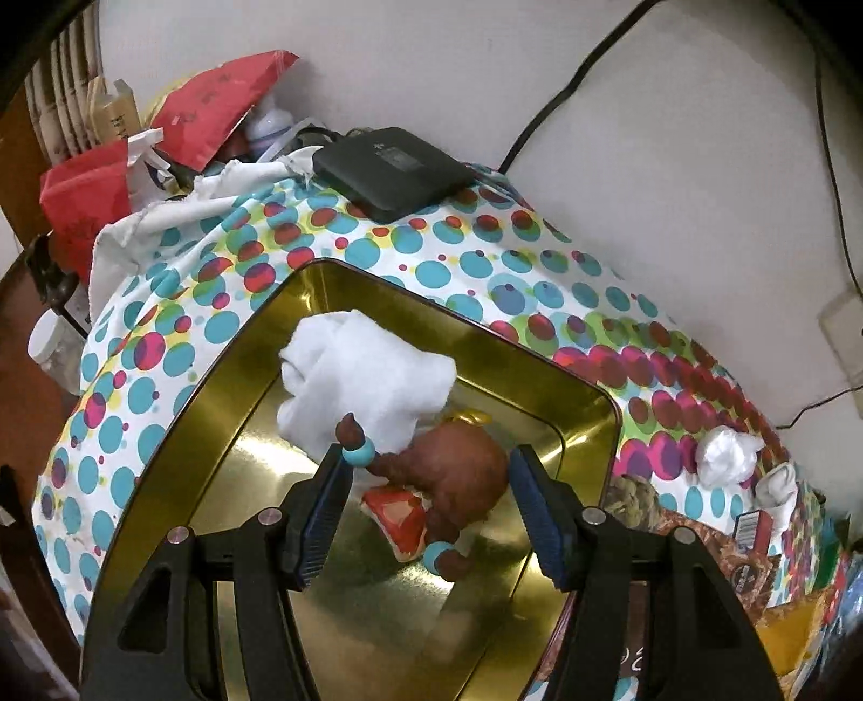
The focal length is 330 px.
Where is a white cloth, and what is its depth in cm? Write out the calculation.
Position in the image: (343, 363)
Edges: (321, 458), (386, 330)
Apparent span = sqrt((386 - 321)^2 + (458 - 330)^2) = 144 px
True span ≈ 5.4 cm
Distance = focal length * true span / apparent span = 330 * 5.4 / 144 = 12.4 cm
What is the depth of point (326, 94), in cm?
27.2
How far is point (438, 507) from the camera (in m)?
0.10
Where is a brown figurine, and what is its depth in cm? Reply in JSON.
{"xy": [463, 497], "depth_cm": 9.7}
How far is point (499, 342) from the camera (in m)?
0.13
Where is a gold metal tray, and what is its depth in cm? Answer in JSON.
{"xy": [384, 629], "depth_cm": 11.4}
